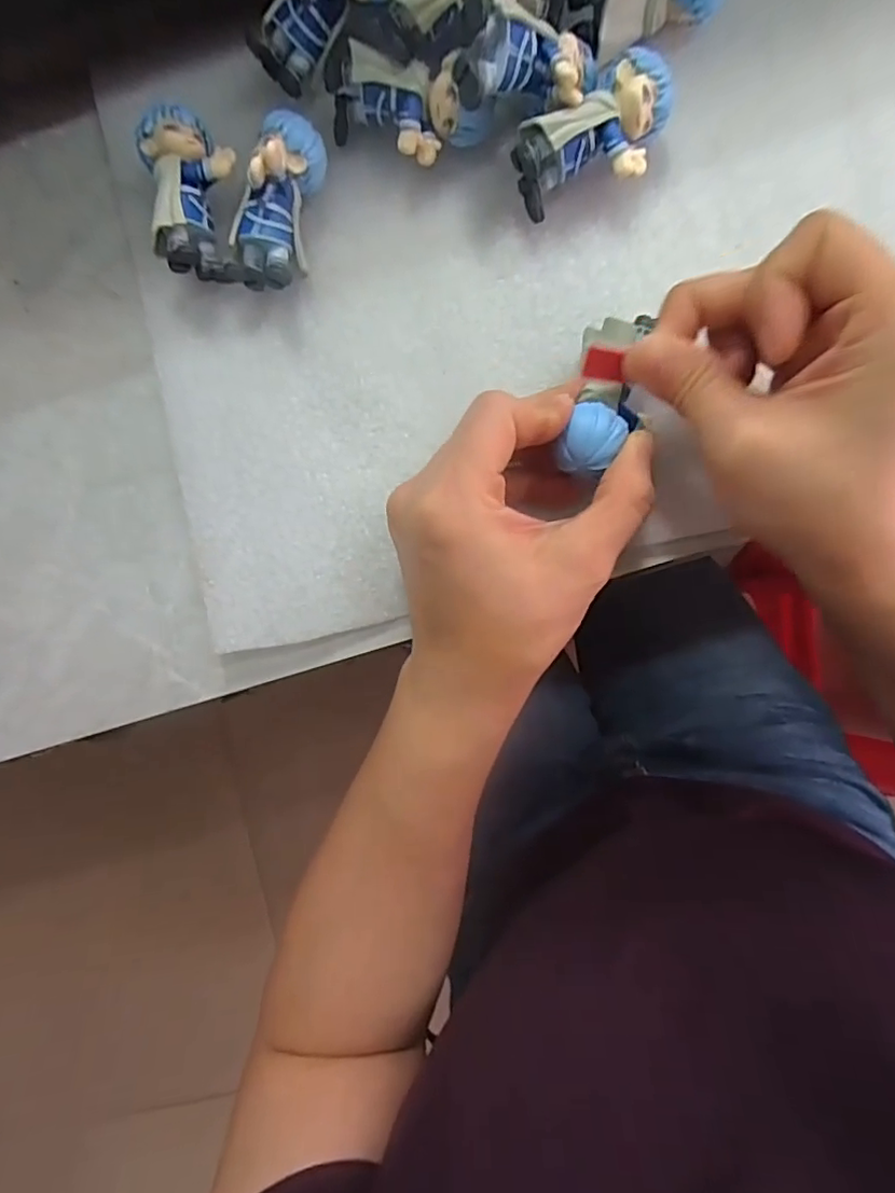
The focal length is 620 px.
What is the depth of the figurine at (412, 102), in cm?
24.0
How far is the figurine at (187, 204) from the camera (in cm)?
24.6
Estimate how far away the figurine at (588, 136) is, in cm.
23.4
